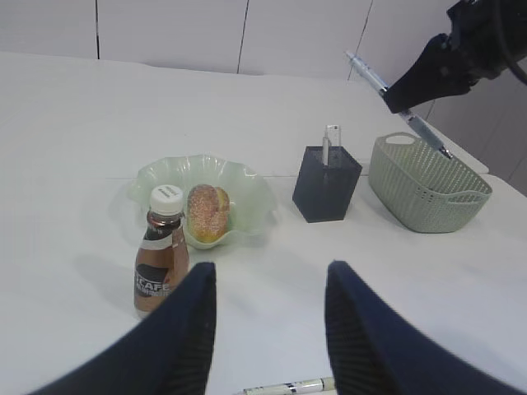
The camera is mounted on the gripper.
To reach the brown coffee bottle, does the pen holder at (x=324, y=188) need to go left or right, judging by the image? left
quick depth q: does the pen holder at (x=324, y=188) need to go farther from the cam or closer to the cam to get to the brown coffee bottle? closer
For the bread to end up at the pen holder at (x=324, y=188), does it shift right or left? right
In image coordinates, must the brown coffee bottle move up or down to reach the pen holder at (x=324, y=188)? up
Is the pen holder at (x=324, y=188) wider than what fits between fingers that open to 150mm? no
